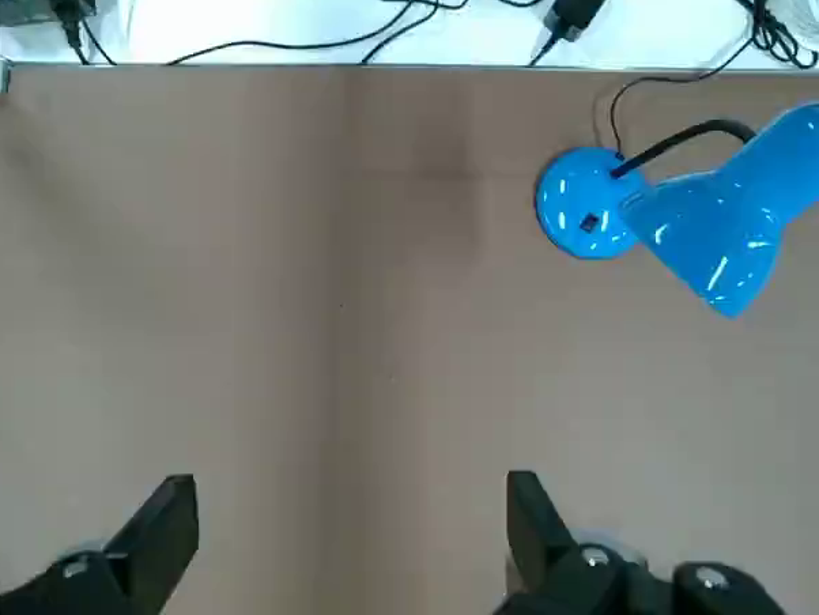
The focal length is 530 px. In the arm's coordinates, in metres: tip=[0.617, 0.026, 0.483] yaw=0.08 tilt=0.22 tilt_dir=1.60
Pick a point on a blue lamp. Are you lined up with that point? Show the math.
Blue lamp: at (712, 226)
Where the gripper would land: (375, 378)
Offset right in the image ~ 0.208 m
Offset up in the image ~ 0.110 m
Image right, in the arm's axes = (cos(yaw), sin(yaw)) = (cos(0.08), sin(0.08)) = (0.997, 0.080)
Image up, in the arm's axes = (-sin(yaw), cos(yaw)) = (-0.080, 0.997)
Move = offset right * image right + offset up * image up = 0.208 * (0.997, 0.080) + 0.110 * (-0.080, 0.997) = (0.199, 0.126) m
Goal = tip + move = (0.617, 0.026) + (0.199, 0.126) = (0.816, 0.152) m
Distance to move = sqrt(0.199**2 + 0.126**2) = 0.236 m
Lined up (within 0.02 m)? 0.236 >= 0.02, so no
